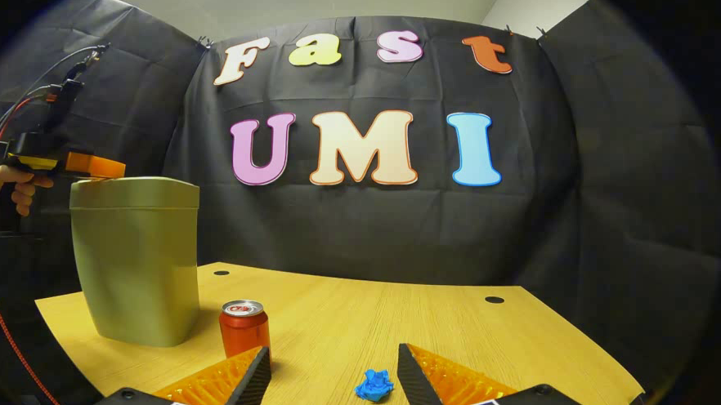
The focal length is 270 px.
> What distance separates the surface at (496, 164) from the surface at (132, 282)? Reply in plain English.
A string stretched from the surface at (496, 164) to the surface at (132, 282) would measure 954 mm.
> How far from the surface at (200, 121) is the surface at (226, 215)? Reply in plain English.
The vector from the surface at (226, 215) to the surface at (200, 121) has a length of 554 mm.
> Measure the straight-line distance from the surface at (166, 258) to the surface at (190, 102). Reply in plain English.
The surface at (190, 102) lies at a distance from the surface at (166, 258) of about 1201 mm.
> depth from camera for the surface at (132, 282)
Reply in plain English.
The surface at (132, 282) has a depth from the camera of 251 mm.
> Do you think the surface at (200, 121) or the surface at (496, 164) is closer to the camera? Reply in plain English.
Between the surface at (200, 121) and the surface at (496, 164), the one closer to the camera is the surface at (496, 164).
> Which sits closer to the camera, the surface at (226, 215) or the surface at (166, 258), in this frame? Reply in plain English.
Of the two, the surface at (226, 215) and the surface at (166, 258), the one nearest the camera is the surface at (166, 258).
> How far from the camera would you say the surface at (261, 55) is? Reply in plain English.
In this image, the depth of the surface at (261, 55) is roughly 1078 mm.
